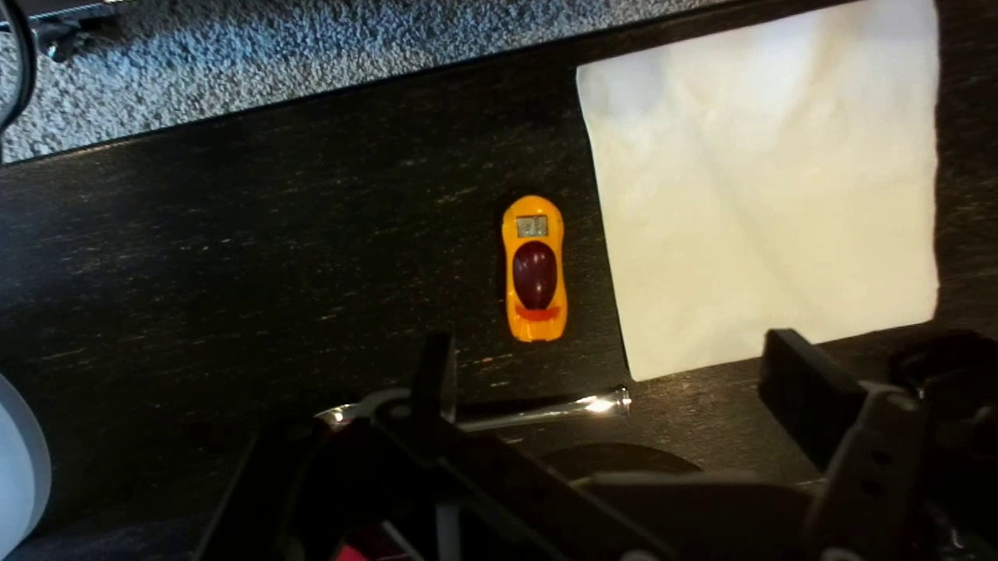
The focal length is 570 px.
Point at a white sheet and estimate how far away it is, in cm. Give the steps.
Location: (760, 123)
Endpoints: (603, 221), (935, 152)
Span in pixels = √((935 − 603)² + (221 − 152)²) = 339 px
Physical span ≈ 16.5 cm
Distance from the camera = focal length × physical span ÷ span in pixels = 570 × 16.5 ÷ 339 = 27.7 cm
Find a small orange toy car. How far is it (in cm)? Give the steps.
Location: (532, 219)
Endpoints: (531, 195), (538, 339)
Span in pixels = √((538 − 531)² + (339 − 195)²) = 144 px
Physical span ≈ 7.2 cm
Distance from the camera = focal length × physical span ÷ span in pixels = 570 × 7.2 ÷ 144 = 28.5 cm
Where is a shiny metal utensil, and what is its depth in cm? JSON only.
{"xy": [608, 403], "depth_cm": 31.8}
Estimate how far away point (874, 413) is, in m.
0.111
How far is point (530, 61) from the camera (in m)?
0.271
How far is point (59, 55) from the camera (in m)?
0.608
